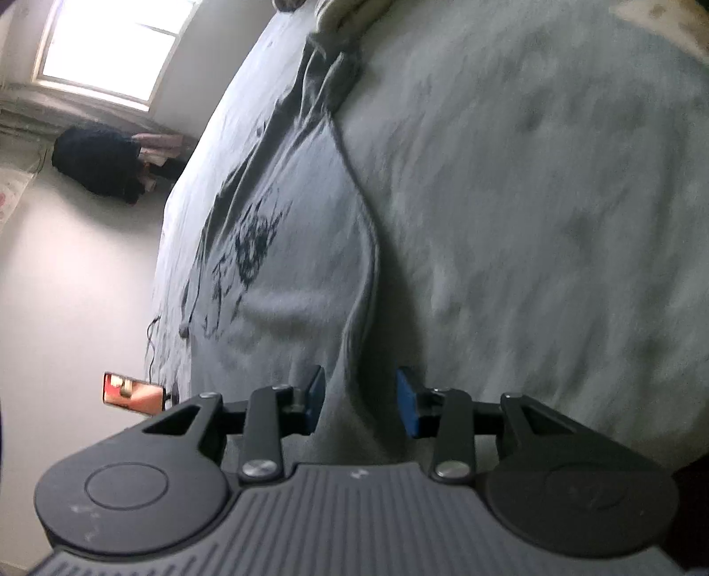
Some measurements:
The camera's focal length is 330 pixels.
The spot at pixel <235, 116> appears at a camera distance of 30 inches.
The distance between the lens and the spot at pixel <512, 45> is 6 inches.
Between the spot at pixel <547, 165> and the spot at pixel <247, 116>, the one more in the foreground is the spot at pixel <547, 165>.
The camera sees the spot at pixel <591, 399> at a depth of 4 inches.
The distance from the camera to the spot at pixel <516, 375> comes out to 5 inches.
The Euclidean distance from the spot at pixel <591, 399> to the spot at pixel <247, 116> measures 32 inches.
